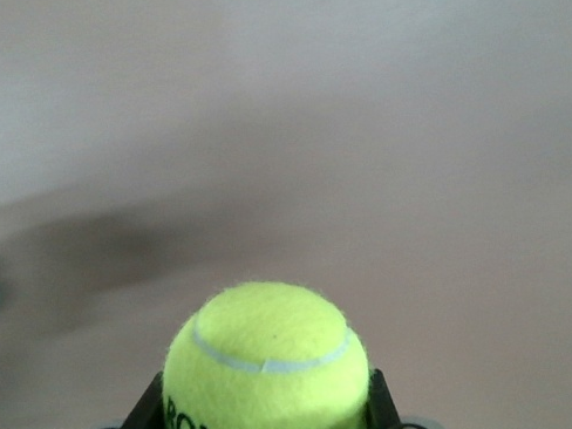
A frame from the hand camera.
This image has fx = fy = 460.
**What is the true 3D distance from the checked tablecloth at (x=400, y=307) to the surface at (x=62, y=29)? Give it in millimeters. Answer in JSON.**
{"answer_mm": null}

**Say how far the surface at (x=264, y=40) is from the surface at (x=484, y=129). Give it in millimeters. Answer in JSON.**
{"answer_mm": 213}

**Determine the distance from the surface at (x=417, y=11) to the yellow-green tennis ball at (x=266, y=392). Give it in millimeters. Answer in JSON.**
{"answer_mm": 358}

